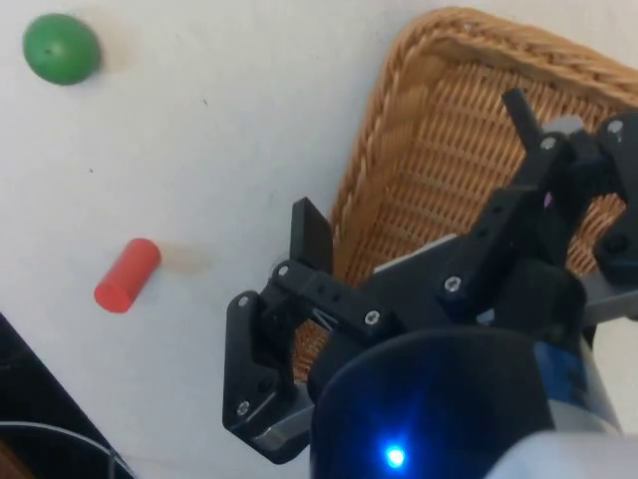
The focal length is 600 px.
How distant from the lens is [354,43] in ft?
1.26

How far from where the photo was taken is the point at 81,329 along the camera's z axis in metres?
0.58

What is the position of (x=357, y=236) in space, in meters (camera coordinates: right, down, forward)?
(0.026, -0.010, 0.433)

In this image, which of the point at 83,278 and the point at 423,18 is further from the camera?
the point at 83,278

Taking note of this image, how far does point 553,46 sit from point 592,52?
0.070 feet

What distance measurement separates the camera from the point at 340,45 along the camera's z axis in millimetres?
386

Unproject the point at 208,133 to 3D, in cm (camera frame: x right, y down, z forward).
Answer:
(-8.0, -8.4, 43.5)

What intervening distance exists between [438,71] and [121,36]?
0.21m

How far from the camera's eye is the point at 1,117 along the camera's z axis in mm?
450

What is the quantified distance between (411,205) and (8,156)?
310 millimetres

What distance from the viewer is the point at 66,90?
431 mm

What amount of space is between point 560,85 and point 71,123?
1.096 feet

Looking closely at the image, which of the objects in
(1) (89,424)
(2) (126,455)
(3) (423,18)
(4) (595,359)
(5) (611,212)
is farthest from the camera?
(1) (89,424)

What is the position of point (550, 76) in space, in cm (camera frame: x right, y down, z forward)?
(12.9, -9.8, 34.4)

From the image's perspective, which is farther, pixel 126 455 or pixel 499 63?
pixel 126 455

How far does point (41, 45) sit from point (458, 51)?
25.0 cm

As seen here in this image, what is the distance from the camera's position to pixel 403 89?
1.139 ft

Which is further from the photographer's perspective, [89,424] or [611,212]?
[89,424]

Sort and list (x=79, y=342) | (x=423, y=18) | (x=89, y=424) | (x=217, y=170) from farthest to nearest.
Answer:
(x=89, y=424) → (x=79, y=342) → (x=217, y=170) → (x=423, y=18)

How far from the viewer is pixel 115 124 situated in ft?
1.45

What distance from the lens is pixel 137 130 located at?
0.44m

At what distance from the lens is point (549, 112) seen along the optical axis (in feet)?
1.26

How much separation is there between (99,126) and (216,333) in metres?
0.21
